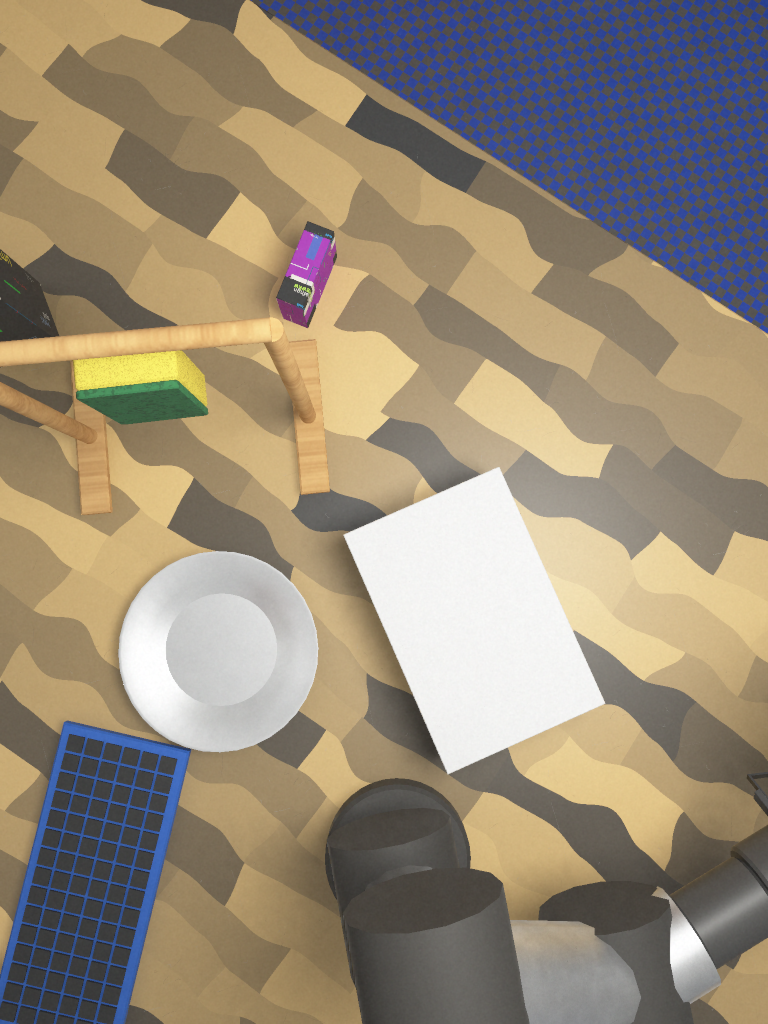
Query: The box at (473,620) is less than 0.4 m from camera, true?
Result: no
Query: Tell me how far into the scene the sponge at (142,387) sits, measured from the camera. (in m)
Result: 0.60 m
Query: Can you tell how far the plate at (218,651) is from the camera? (in m)
Result: 0.92 m
Query: Find the distance between the spot at pixel (570,399) and the camera. (in m)
Result: 0.94 m
Query: how far away is the sponge at (142,387) from the plate at (218,651)
(in m)
Result: 0.39 m
Query: What depth does the camera see the spot at pixel (512,619) at? (in m)
Result: 0.84 m
Query: Work out how far the keyboard at (91,878) is from the camera's viewpoint. (in m)
Result: 0.89 m
Query: What distance separates the spot at pixel (129,790) from the camera? (in m)
Result: 0.90 m
